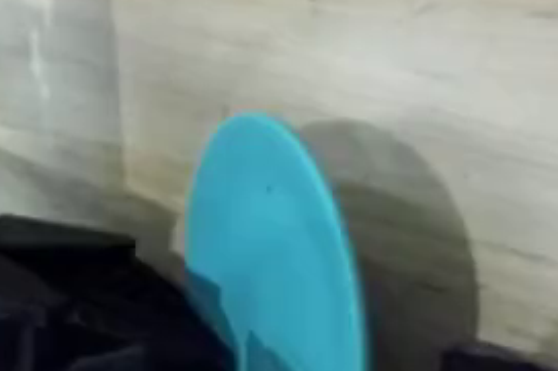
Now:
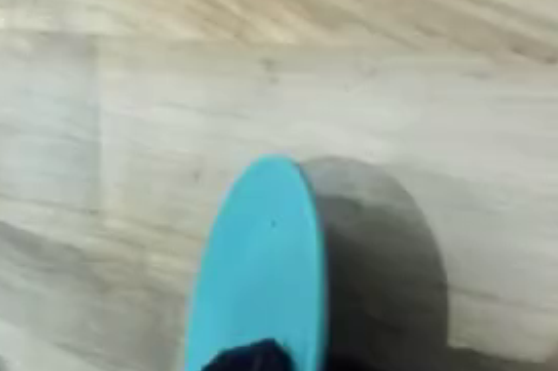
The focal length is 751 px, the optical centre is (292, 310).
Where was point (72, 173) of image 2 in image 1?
[89, 104]
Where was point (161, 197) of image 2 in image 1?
[184, 135]
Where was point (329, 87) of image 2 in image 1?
[377, 21]
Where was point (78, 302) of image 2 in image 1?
hidden
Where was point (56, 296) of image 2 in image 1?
hidden
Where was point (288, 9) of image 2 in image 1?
out of view
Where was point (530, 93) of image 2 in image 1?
out of view
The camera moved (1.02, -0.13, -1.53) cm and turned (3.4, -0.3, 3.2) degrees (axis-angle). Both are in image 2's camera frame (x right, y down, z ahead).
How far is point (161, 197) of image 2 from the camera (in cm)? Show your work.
Same point in image 1: (184, 135)
Lens distortion: small
Without the rotation = (184, 135) rotated by (-3.4, 0.3, -3.2) degrees = (181, 188)
Disparity in x = 181 - 161 = 20 px
Pixels from centre = 181 - 292 = -111 px
Depth = (focal length * move right - pixels from centre * move ahead) / disparity = (751 * 1.02 - (-111) * (-1.53)) / 20 = (766.02 - 169.83) / 20 = 596.19 / 20 = 29.8 cm
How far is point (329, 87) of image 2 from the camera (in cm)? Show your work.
Same point in image 1: (377, 21)
Lens distortion: small
Without the rotation = (377, 21) rotated by (-3.4, 0.3, -3.2) degrees = (364, 67)
Disparity in x = 364 - 329 = 35 px
Pixels from centre = 364 - 292 = 72 px
Depth = (focal length * move right - pixels from centre * move ahead) / disparity = (751 * 1.02 - 72 * (-1.53)) / 35 = (766.02 - (-110.16)) / 35 = 876.18 / 35 = 25.0 cm
